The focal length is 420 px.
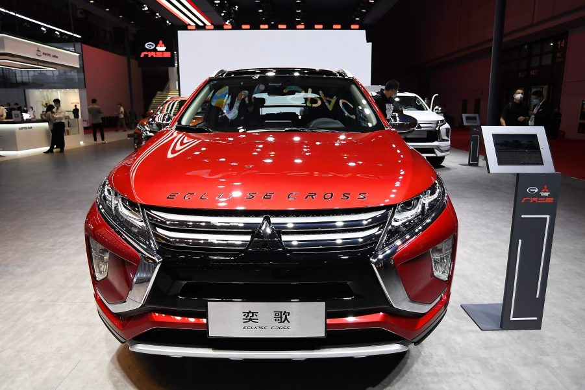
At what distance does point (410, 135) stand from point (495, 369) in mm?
5885

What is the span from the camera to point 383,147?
2.03 m

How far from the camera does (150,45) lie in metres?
19.6

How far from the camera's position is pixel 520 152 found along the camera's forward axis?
2084mm

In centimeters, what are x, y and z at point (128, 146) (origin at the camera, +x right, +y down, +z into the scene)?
(-535, -158, 1377)

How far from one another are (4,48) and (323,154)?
47.8 feet

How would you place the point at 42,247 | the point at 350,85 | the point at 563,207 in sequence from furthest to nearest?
1. the point at 563,207
2. the point at 42,247
3. the point at 350,85

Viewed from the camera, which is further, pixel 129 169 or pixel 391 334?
pixel 129 169

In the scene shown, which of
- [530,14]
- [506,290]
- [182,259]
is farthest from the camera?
[530,14]

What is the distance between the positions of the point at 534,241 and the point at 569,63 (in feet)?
56.7

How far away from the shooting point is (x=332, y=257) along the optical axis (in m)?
1.43

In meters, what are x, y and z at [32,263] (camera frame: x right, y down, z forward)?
(-2.03, 0.54, 3.29)

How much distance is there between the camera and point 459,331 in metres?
2.30

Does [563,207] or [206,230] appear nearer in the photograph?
[206,230]

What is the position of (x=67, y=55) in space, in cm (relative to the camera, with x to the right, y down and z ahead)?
(-891, -552, 1673)

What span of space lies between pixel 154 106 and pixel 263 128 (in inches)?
1100

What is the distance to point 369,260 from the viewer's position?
1.43m

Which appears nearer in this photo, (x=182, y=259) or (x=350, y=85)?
(x=182, y=259)

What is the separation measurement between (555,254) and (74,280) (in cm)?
372

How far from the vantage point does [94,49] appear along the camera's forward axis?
24.3 metres

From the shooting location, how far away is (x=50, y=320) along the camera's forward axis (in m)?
2.42

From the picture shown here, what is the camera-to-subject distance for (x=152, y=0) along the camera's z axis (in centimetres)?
1332

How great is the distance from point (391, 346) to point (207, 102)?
2.07 meters
